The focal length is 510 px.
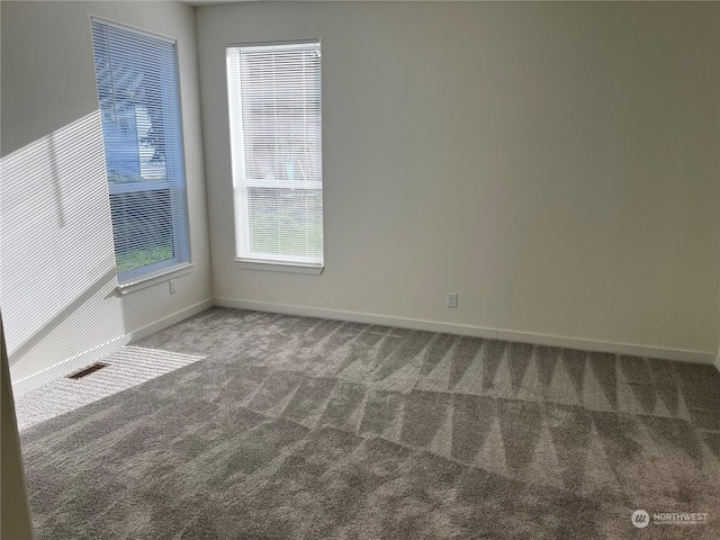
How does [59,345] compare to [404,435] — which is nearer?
[404,435]

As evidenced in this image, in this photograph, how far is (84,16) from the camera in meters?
3.29

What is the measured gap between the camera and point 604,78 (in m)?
3.43

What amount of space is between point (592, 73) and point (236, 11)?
110 inches

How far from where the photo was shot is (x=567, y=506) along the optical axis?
215 cm

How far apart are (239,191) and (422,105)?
1.81 meters

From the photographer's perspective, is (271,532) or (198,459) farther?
(198,459)

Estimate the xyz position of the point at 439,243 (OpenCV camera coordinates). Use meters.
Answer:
(0.63, -0.21, 4.05)

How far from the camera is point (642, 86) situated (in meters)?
3.36

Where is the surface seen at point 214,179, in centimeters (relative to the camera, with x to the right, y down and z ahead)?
(-131, -82, 461)

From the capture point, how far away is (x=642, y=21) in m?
3.29

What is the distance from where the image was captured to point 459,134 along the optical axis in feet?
12.5

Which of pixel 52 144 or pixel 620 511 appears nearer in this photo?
pixel 620 511

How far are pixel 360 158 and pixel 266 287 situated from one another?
149 cm

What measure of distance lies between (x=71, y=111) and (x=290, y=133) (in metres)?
1.65

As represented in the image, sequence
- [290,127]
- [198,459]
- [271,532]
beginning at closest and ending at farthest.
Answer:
[271,532] < [198,459] < [290,127]

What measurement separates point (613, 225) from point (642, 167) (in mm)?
428

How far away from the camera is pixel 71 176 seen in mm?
3301

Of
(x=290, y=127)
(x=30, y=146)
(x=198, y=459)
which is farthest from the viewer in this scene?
(x=290, y=127)

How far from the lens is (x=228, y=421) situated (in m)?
2.83

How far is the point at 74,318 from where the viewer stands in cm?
344

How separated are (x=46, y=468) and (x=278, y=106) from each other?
3.09m

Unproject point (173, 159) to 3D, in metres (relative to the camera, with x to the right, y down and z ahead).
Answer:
(-1.55, -0.92, 4.25)
